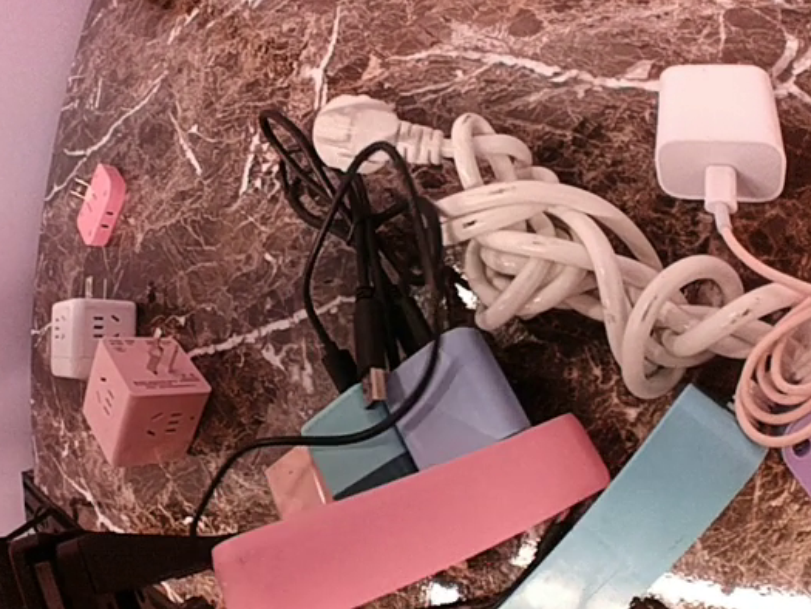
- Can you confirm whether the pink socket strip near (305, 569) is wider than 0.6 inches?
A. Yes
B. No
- A.
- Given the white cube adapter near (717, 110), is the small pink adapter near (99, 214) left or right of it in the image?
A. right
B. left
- B.
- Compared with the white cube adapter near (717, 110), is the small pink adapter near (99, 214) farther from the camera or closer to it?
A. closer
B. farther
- B.
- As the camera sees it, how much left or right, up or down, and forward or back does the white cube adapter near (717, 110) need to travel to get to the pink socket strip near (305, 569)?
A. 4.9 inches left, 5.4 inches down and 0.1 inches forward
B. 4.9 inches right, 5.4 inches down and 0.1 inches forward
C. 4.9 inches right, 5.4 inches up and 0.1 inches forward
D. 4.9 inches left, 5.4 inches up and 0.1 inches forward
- A.
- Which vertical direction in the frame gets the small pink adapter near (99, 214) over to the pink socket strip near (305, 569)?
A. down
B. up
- A.
